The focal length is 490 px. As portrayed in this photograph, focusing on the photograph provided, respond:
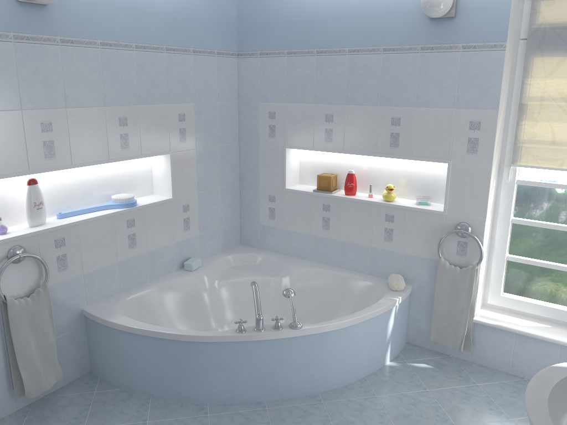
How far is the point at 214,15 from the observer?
3.60m

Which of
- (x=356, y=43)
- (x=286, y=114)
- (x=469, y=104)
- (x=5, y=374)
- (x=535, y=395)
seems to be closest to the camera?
(x=535, y=395)

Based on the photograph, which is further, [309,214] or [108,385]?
[309,214]

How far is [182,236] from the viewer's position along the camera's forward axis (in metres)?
3.67

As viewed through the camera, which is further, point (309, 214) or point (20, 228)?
point (309, 214)

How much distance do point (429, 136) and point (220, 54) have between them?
5.52 feet

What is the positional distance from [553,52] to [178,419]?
298cm

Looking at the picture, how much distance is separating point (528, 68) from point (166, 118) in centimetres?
231

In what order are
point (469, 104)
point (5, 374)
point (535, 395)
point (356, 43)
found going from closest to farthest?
1. point (535, 395)
2. point (5, 374)
3. point (469, 104)
4. point (356, 43)

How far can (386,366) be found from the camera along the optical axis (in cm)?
326

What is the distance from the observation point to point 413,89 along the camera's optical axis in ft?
10.3

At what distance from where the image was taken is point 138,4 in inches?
120

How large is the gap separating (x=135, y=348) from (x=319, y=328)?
1084 millimetres

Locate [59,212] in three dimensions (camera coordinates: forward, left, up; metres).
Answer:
(2.98, 1.36, 0.00)

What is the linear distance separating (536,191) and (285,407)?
2.01 m

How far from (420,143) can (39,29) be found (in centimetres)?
232

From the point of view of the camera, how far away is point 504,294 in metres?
3.29

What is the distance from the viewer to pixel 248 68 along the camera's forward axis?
385 centimetres

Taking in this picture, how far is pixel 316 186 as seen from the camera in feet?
12.9

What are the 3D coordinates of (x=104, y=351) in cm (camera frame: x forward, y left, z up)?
(300, 109, -85)

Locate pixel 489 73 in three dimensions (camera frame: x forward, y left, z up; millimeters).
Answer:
(2881, -1207, 817)

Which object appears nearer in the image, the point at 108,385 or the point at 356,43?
the point at 108,385

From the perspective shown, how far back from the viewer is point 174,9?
330cm
